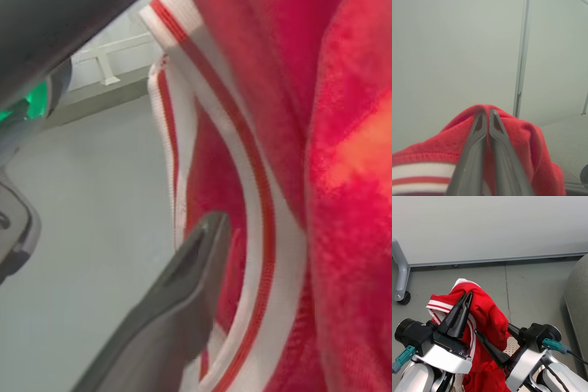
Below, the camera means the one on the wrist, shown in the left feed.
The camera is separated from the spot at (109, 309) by 100.1 cm.
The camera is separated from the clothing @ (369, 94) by 7.4 cm.
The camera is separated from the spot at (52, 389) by 85.3 cm.
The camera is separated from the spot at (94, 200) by 146.0 cm.
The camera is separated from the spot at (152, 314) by 8.2 cm.
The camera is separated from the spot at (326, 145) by 7.4 cm.
